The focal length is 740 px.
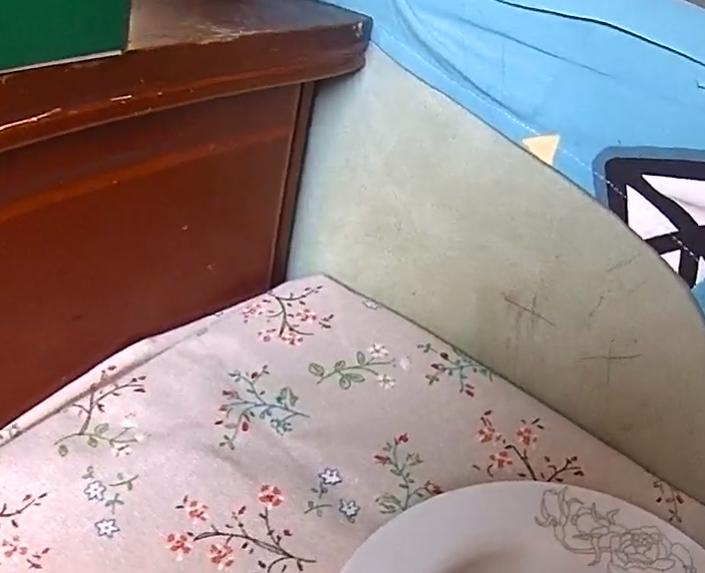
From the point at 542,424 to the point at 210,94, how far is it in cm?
22.4

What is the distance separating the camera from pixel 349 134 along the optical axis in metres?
0.412

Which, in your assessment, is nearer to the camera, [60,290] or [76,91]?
[76,91]

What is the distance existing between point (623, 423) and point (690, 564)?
84 mm

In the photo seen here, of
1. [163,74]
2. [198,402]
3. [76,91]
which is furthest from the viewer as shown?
[198,402]

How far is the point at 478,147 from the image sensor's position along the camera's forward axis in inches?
14.29

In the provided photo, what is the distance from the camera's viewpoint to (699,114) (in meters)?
0.289

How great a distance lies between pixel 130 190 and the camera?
12.68 inches

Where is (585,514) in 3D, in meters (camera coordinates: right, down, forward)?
(0.104, 0.100, 0.310)

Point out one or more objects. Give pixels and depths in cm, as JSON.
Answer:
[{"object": "blue cloth", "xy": [637, 68], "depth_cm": 30.1}]

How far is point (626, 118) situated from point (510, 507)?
18.0cm

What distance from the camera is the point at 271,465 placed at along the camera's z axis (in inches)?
12.66

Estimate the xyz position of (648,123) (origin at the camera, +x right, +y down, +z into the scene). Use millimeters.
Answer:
(127, -75, 304)

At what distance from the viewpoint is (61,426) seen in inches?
12.56

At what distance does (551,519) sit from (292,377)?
0.145 m

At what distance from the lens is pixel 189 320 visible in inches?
15.94

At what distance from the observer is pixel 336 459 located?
1.089 ft

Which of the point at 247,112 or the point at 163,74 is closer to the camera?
the point at 163,74
